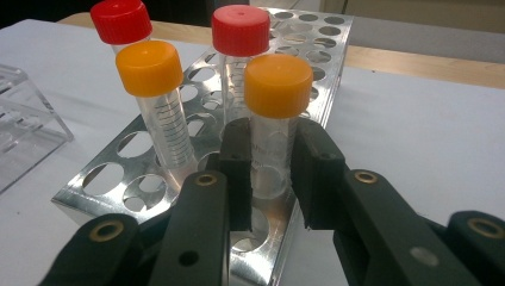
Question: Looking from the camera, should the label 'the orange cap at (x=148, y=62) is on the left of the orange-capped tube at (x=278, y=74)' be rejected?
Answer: No

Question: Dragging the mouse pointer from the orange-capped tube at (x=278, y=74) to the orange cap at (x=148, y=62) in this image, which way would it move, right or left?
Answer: Left

